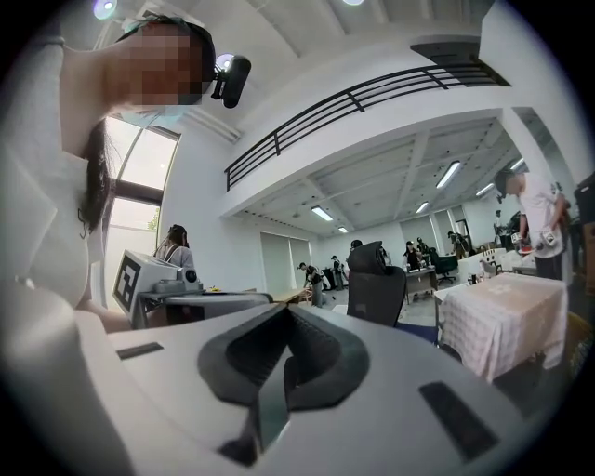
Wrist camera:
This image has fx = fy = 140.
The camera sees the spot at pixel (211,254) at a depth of 2.59 metres.
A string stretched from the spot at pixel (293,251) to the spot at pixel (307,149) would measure 3.61 metres.
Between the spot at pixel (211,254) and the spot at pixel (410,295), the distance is 4.33 metres.
